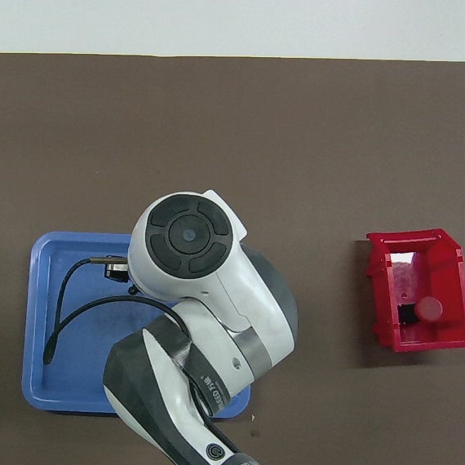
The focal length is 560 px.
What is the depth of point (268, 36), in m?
0.909
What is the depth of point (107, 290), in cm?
85.5
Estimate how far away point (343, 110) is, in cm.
88.9
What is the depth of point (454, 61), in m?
0.899
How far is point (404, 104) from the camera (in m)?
0.889
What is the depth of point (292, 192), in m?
0.878
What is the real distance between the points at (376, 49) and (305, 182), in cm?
25.0
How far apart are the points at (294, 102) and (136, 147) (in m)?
0.261
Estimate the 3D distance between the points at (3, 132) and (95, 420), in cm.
47.3
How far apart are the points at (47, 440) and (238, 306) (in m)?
0.492
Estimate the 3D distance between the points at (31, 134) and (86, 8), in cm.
23.2
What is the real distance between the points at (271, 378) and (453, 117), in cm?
50.9
